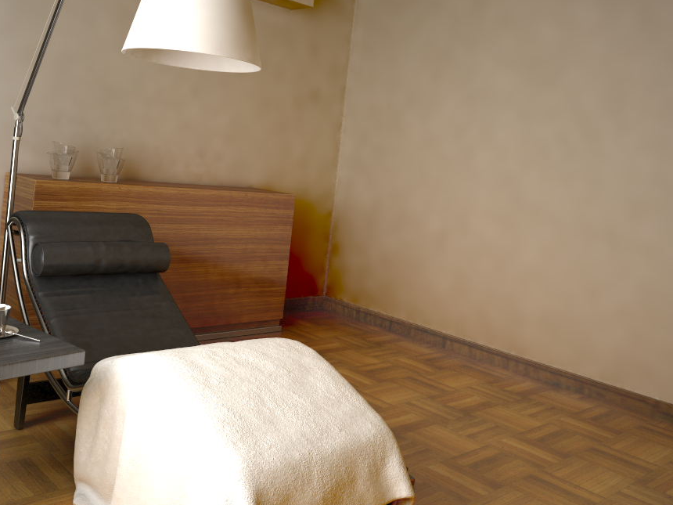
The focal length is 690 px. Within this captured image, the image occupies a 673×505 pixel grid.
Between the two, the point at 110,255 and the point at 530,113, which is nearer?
the point at 110,255

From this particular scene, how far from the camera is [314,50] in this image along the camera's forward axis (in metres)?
4.93

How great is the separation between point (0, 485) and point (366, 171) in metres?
3.38

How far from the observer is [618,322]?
12.5 feet

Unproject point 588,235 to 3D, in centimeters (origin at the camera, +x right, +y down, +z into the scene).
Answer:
(141, -10, 391)

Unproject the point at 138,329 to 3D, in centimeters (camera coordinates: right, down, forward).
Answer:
(-78, 30, 274)

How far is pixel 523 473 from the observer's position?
283 cm

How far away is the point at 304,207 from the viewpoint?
512 centimetres

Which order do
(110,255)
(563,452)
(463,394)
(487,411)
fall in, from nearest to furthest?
(110,255) → (563,452) → (487,411) → (463,394)

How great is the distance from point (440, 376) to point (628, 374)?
98 cm

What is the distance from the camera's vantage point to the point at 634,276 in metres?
3.74

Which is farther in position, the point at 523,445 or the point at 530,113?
the point at 530,113

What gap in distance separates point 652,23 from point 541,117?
776 millimetres

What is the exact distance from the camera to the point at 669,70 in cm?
356

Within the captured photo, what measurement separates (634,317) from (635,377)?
1.02 ft

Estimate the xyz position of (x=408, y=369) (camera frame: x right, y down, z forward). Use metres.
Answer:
(0.41, 0.66, 4.06)

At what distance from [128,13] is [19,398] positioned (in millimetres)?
2301

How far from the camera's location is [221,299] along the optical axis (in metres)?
4.18

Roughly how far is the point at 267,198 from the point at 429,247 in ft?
3.83

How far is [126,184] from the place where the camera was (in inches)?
144

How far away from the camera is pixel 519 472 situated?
9.30ft

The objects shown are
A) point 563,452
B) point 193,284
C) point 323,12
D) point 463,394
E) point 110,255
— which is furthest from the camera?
point 323,12

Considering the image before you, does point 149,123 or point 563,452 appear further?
point 149,123
